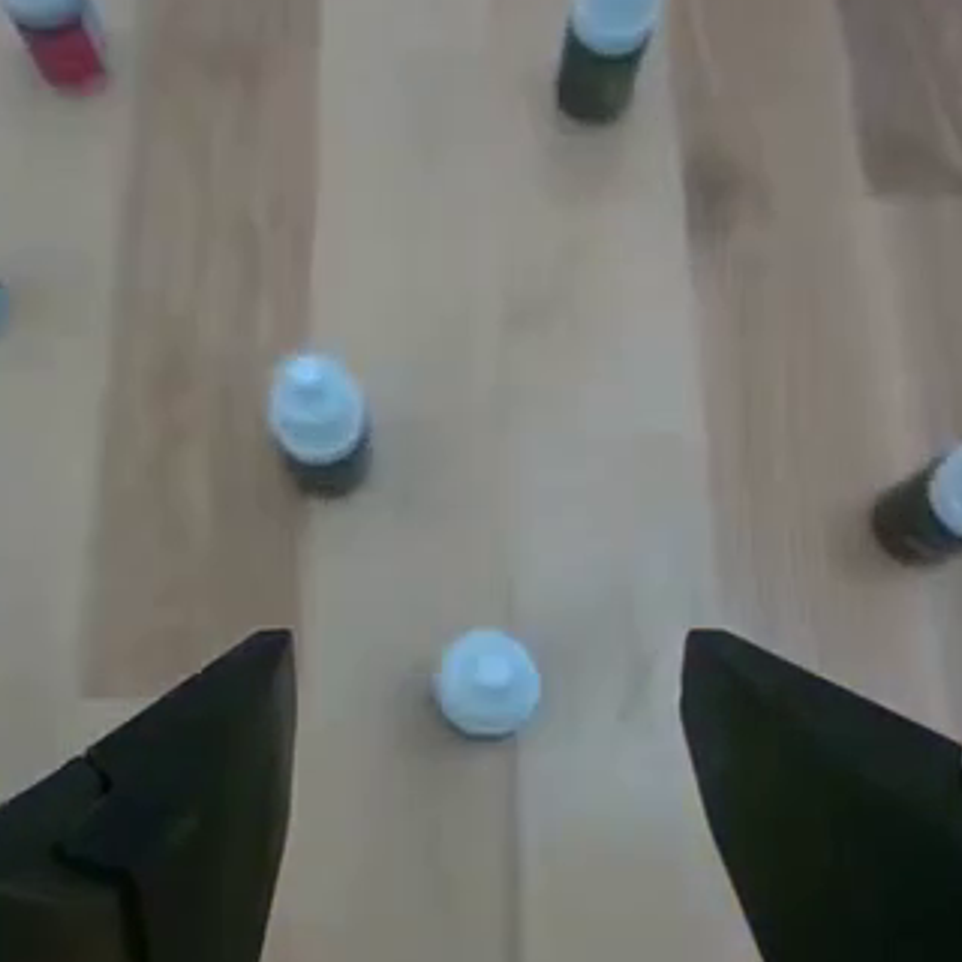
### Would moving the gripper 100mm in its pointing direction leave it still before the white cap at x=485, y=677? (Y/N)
N

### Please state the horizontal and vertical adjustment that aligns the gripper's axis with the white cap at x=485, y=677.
right 6mm, down 40mm

